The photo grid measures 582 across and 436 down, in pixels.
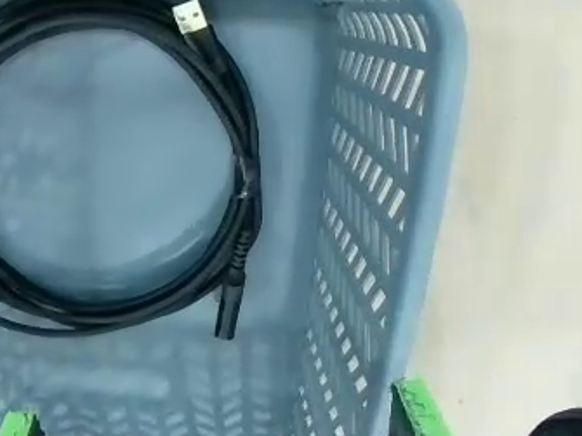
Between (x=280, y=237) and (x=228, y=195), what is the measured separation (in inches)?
1.32

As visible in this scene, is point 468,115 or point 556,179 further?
point 556,179

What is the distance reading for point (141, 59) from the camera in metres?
0.27

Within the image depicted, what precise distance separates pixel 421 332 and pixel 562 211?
0.346ft

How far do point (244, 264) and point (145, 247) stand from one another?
50mm

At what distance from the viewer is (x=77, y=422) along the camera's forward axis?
13.37 inches

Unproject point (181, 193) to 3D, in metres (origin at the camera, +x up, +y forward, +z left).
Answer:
(0.012, 0.298, 0.052)

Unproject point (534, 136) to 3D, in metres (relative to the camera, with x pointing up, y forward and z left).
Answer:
(0.042, 0.313, -0.129)

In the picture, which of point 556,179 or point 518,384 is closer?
point 556,179

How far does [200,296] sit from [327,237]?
0.07m

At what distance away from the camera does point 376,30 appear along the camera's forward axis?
220 mm

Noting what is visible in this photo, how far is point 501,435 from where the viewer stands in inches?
15.50

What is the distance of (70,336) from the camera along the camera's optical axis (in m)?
0.31

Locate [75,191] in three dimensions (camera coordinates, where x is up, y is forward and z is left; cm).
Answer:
(1.3, 29.0, 10.3)

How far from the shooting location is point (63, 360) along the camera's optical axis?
1.062ft

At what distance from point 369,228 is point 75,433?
230mm

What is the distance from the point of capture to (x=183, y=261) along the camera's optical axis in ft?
1.02

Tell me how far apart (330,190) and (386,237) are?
0.08m

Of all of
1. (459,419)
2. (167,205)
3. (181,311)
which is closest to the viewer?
(167,205)

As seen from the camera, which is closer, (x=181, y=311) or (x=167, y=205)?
(x=167, y=205)

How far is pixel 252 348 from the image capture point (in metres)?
0.33

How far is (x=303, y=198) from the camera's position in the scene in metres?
0.30

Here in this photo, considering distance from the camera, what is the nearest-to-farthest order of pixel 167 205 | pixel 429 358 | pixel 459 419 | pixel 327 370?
1. pixel 327 370
2. pixel 167 205
3. pixel 429 358
4. pixel 459 419
